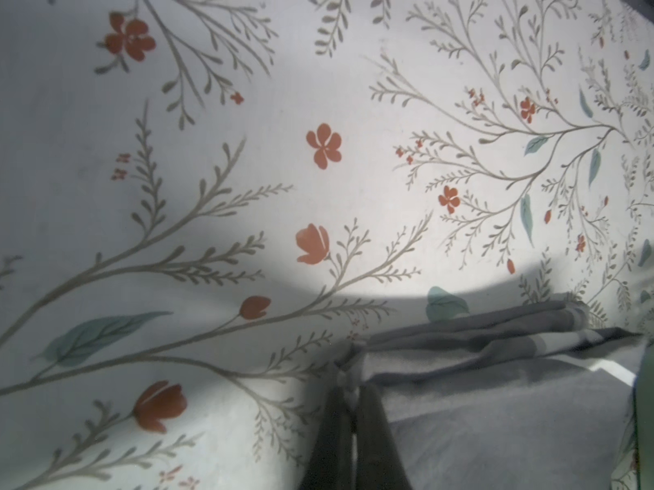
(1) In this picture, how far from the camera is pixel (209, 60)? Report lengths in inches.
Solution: Pixel (209, 60) sits about 4.0 inches away.
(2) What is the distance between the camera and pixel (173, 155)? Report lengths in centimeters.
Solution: It's about 9.7 centimeters away.
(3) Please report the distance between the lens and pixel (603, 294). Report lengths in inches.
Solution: I'd say 8.1 inches.
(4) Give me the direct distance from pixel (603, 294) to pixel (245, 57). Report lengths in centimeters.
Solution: Looks like 29.4 centimeters.
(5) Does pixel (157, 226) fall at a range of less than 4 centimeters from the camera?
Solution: No.
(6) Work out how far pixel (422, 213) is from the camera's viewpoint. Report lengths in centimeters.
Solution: The camera is 13.7 centimeters from pixel (422, 213).
